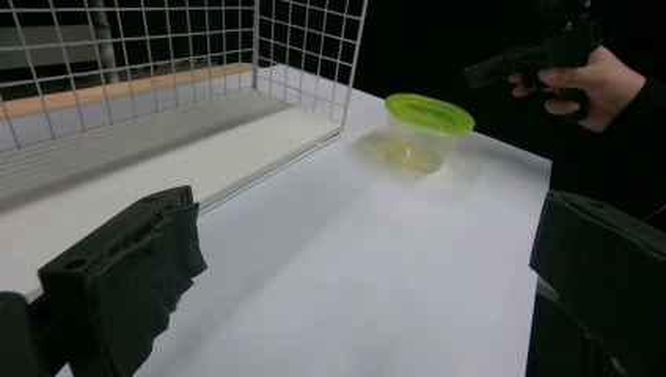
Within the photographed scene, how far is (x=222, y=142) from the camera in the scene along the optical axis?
13.87 inches

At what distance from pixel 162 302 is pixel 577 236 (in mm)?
94

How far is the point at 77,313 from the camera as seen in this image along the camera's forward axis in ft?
0.178

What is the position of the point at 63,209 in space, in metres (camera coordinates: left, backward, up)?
(0.189, -0.237, -0.015)

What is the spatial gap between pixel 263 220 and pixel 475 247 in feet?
0.612

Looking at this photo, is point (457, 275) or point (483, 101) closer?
point (457, 275)

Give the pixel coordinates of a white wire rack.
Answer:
[157,63]

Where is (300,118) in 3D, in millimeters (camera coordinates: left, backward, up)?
(41, -432, 89)

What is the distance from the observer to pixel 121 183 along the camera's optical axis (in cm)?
27.1

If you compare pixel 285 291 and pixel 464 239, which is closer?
pixel 285 291

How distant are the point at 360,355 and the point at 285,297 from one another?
0.060 meters

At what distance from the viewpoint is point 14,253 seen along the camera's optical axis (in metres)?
0.202

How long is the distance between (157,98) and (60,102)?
0.099 m

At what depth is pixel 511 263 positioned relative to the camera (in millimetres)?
292

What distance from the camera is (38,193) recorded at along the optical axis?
0.804 ft

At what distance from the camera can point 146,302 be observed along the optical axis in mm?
68

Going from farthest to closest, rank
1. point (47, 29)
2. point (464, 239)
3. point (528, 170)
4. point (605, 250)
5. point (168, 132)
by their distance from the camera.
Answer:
point (47, 29) → point (528, 170) → point (168, 132) → point (464, 239) → point (605, 250)

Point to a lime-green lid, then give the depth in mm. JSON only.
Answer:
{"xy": [428, 118], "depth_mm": 383}

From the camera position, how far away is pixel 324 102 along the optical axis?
0.520 m
